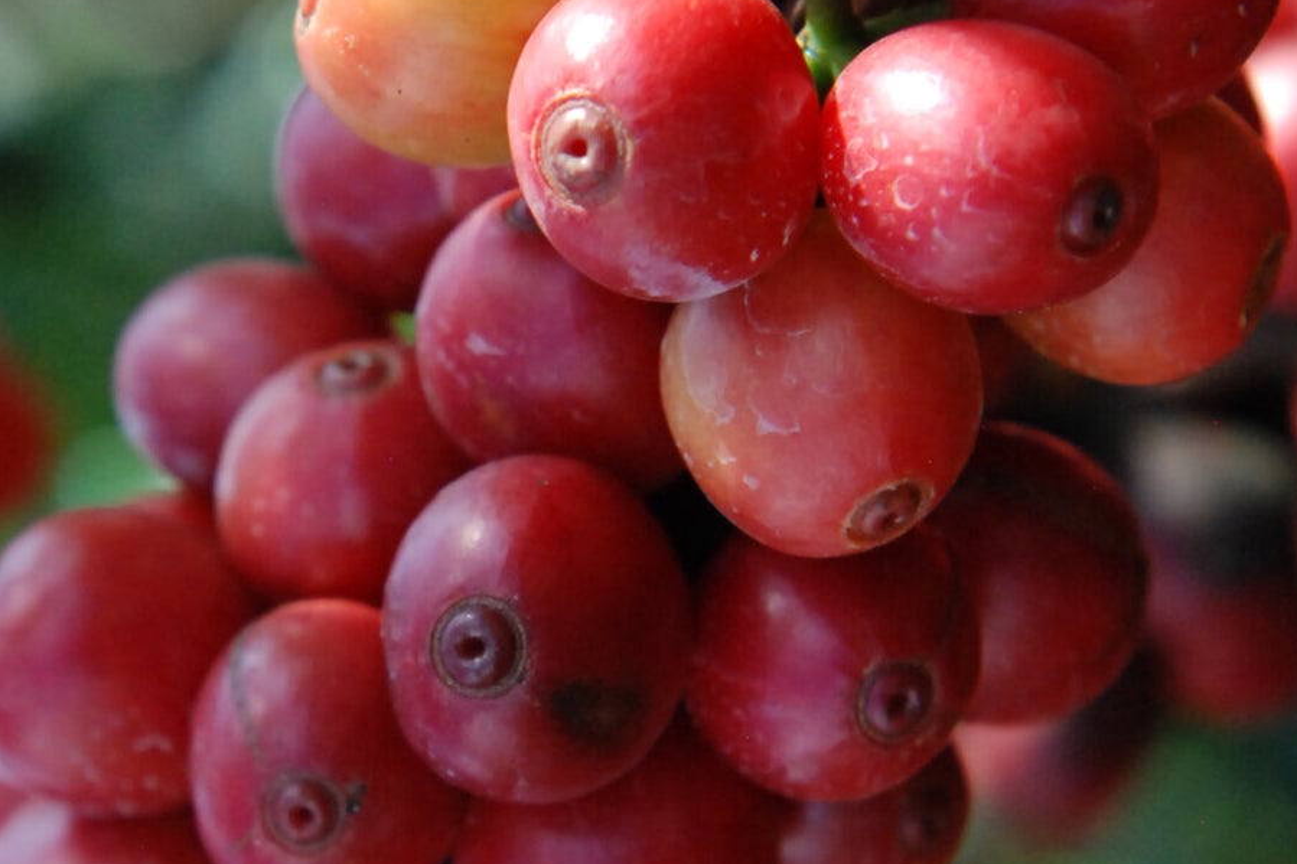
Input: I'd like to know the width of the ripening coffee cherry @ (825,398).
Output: Around 1.4 cm
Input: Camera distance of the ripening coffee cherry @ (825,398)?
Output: Around 13.2 cm
